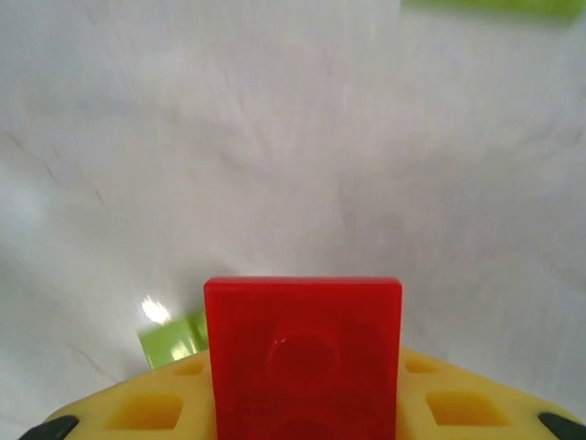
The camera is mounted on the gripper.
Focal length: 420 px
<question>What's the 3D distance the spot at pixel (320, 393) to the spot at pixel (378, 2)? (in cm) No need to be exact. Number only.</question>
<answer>16</answer>
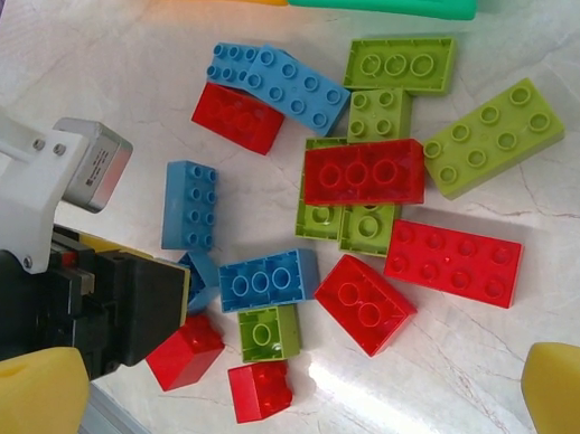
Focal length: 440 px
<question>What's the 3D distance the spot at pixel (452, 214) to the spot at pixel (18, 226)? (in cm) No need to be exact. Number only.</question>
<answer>22</answer>
